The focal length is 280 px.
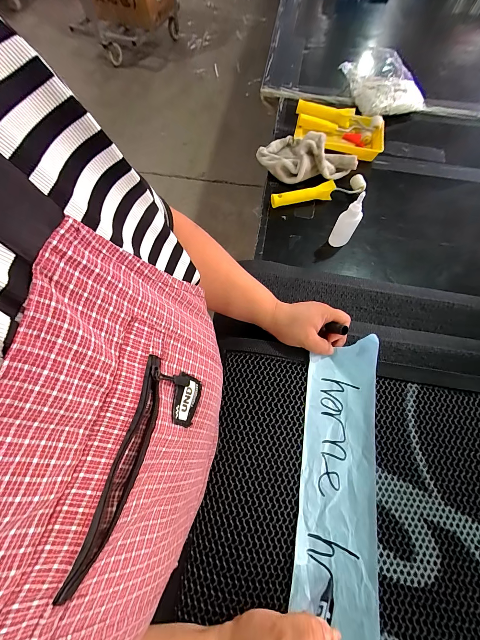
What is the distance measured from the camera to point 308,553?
336 mm

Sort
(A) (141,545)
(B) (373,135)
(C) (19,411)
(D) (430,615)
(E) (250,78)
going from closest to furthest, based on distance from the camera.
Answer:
1. (C) (19,411)
2. (A) (141,545)
3. (D) (430,615)
4. (B) (373,135)
5. (E) (250,78)

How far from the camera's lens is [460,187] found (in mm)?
618

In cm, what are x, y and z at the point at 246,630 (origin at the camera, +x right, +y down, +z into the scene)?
(0.7, 29.8, 26.7)

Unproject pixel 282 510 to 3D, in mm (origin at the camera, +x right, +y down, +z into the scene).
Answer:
(53, 237, 346)

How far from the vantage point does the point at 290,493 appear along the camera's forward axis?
35.3 centimetres

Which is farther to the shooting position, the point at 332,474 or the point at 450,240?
the point at 450,240

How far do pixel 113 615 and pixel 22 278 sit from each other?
0.679ft

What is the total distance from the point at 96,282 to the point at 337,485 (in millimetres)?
377

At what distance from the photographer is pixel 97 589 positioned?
6.37 inches

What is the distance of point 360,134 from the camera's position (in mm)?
646

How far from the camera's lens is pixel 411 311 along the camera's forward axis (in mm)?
496

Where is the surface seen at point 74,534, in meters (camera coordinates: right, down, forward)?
(-0.088, 0.113, 0.147)

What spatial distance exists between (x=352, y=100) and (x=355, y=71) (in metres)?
0.082

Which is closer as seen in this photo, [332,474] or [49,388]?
[49,388]

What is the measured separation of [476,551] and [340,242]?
0.490 m

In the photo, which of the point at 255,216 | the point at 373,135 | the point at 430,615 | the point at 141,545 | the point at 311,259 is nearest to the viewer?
the point at 141,545

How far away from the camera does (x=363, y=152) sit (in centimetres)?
62.0

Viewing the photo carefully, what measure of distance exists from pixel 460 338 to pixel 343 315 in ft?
0.783

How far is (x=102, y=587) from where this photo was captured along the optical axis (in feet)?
0.539

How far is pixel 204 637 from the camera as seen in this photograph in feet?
0.895

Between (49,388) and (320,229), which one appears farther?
(320,229)

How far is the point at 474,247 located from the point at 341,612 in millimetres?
642
